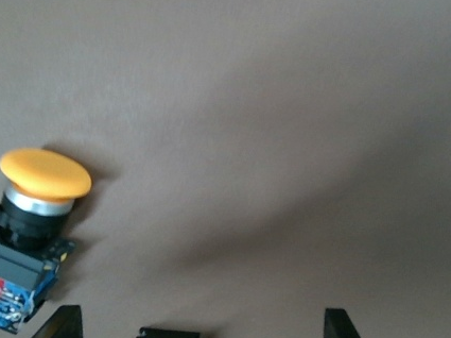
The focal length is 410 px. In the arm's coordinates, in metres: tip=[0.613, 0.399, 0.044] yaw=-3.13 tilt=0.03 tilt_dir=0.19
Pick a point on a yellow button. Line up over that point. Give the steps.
Yellow button: at (44, 174)
Going straight down, the gripper lands at: (215, 270)
Offset right in the image ≈ -0.071 m
Offset up in the image ≈ 0.055 m
Image right, in the arm's axes = (cos(yaw), sin(yaw)) = (cos(-3.13), sin(-3.13)) = (-1.000, -0.012)
Image up, in the arm's axes = (-sin(yaw), cos(yaw)) = (0.012, -1.000)
Move = offset right × image right + offset up × image up = -0.071 × (-1.000, -0.012) + 0.055 × (0.012, -1.000) = (0.072, -0.054) m
Target = tip + move = (0.613, 0.399) + (0.072, -0.054) = (0.685, 0.345) m
Distance to move = √(0.072² + (-0.054)²) = 0.090 m
Already lined up (within 0.02 m)? 0.090 ≥ 0.02, so no
